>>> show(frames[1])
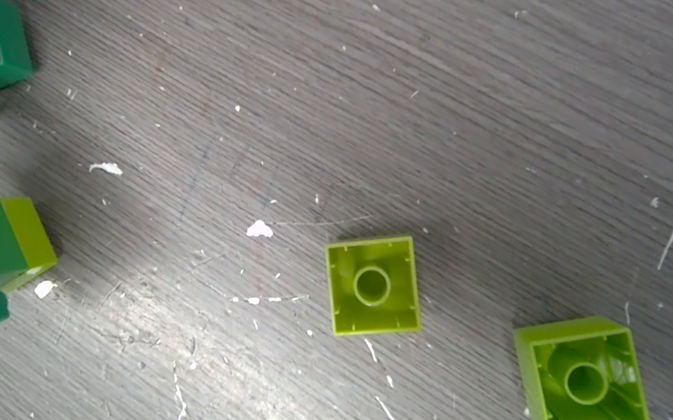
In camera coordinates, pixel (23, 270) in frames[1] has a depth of 18.3 centimetres.
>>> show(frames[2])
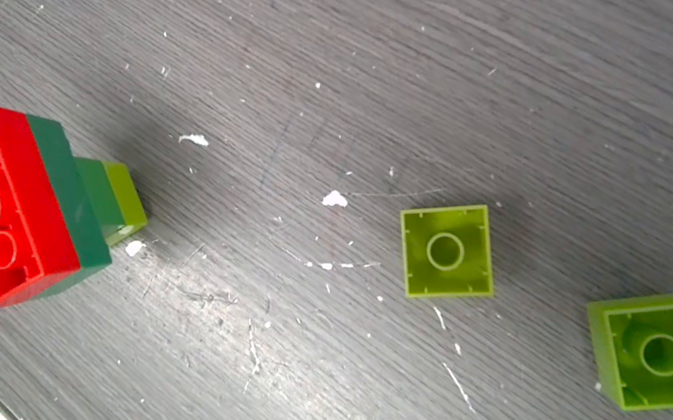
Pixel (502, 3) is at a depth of 20.4 centimetres.
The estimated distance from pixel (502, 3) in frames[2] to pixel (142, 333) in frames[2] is 21.8 centimetres.
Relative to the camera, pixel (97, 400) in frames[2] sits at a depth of 24.0 centimetres.
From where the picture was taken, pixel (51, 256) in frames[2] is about 16.0 centimetres away.
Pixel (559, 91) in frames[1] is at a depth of 19.1 centimetres.
